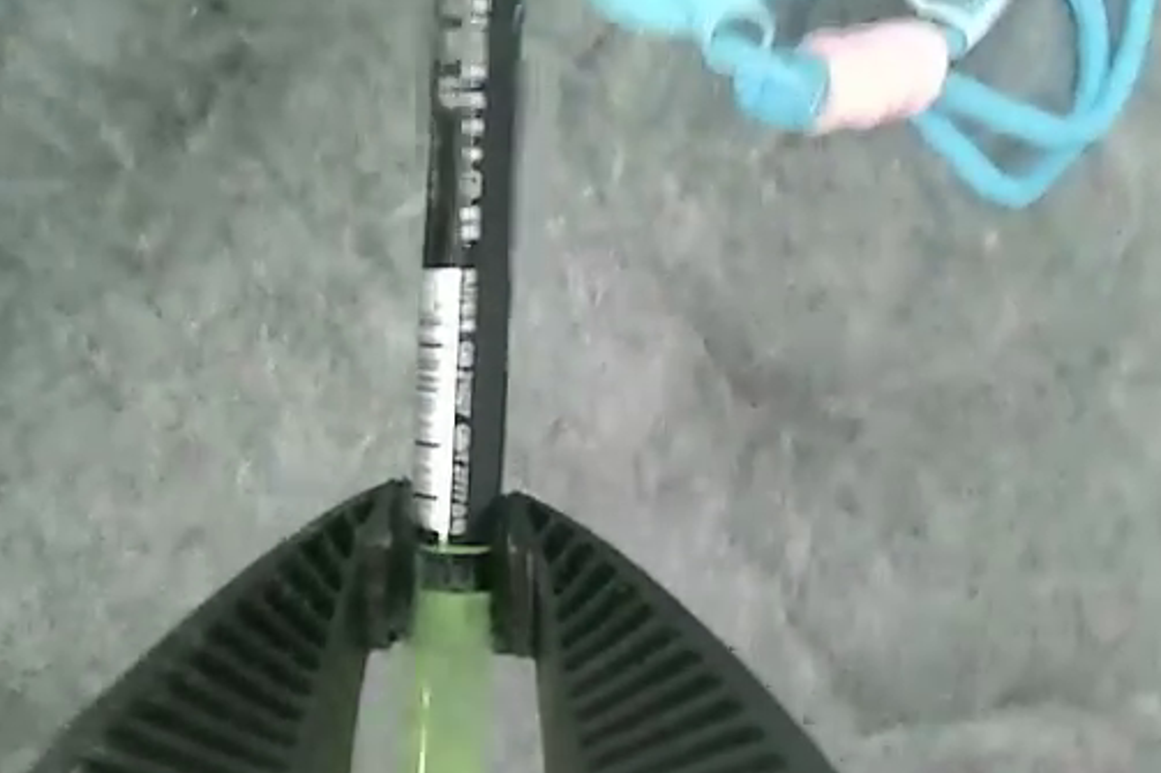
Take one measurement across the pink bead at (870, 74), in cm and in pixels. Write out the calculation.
True span ≈ 2.6 cm
Edges: (829, 80), (946, 65)
Span in the image = √((946 - 829)² + (80 - 65)²) = 118 px
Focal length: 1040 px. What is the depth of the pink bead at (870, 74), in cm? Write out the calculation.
Distance = focal length · true span / span in the image = 1040 · 2.6 / 118 = 22.9 cm
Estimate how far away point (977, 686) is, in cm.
25.3
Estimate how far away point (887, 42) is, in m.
0.22
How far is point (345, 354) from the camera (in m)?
0.23
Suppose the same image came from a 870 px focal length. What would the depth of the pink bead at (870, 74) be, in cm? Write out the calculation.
Distance = focal length · true span / span in the image = 870 · 2.6 / 118 = 19.2 cm
